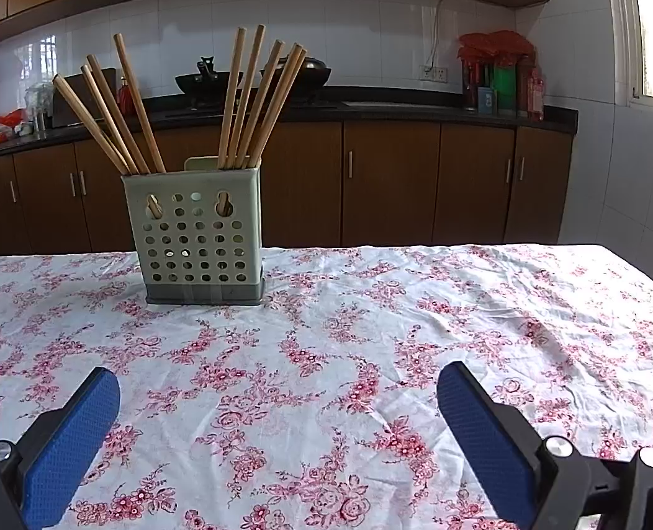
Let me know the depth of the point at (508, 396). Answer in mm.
271 mm
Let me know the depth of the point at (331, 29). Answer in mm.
1763 mm
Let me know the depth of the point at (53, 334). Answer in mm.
316 mm
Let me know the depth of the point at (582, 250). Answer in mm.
569 mm
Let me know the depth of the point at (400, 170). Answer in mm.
1542 mm
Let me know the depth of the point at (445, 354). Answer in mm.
324 mm
